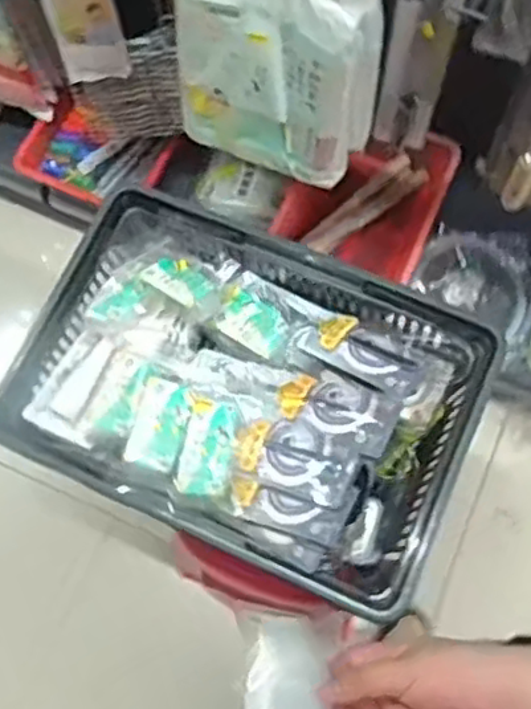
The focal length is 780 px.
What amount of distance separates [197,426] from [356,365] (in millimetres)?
177

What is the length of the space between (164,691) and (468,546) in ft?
2.046

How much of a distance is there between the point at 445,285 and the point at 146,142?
23.91 inches

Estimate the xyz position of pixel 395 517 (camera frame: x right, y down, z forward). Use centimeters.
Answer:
(13.6, 16.9, 81.9)

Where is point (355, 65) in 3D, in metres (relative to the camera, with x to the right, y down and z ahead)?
(0.102, -0.324, 0.864)

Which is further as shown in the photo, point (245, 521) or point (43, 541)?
point (43, 541)

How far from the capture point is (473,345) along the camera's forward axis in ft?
2.659

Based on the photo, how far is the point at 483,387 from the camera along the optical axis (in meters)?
0.777

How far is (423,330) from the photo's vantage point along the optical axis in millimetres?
854

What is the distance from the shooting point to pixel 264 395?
794mm

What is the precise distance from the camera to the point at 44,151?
1.426 m

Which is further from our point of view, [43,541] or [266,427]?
[43,541]

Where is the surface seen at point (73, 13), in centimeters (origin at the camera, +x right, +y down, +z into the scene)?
(-25.5, -45.5, 103.8)

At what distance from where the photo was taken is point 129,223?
0.888m

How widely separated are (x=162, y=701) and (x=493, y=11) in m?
1.286

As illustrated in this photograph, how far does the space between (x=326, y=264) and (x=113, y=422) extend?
0.924ft

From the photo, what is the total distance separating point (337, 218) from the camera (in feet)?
4.750

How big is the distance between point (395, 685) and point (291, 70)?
67.4 cm

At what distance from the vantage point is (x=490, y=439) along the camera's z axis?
1.424 meters

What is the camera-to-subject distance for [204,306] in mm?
828
